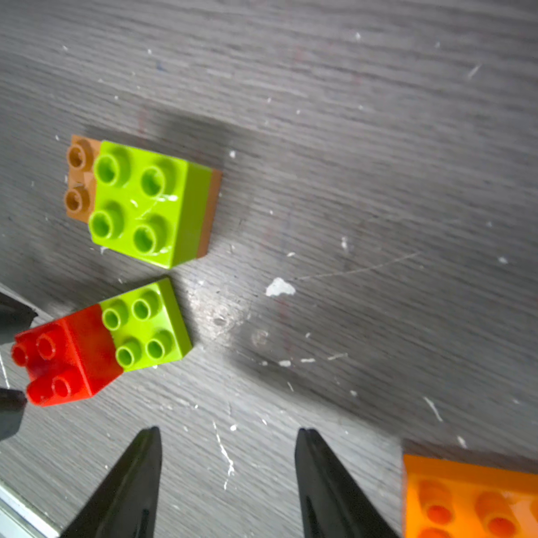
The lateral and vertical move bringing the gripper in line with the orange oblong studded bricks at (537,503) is 8.8 centimeters right and 0.9 centimeters down.
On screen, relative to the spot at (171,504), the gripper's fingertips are higher.
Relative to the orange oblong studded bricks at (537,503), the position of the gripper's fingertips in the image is higher.
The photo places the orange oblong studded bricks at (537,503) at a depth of 8.9 centimeters.
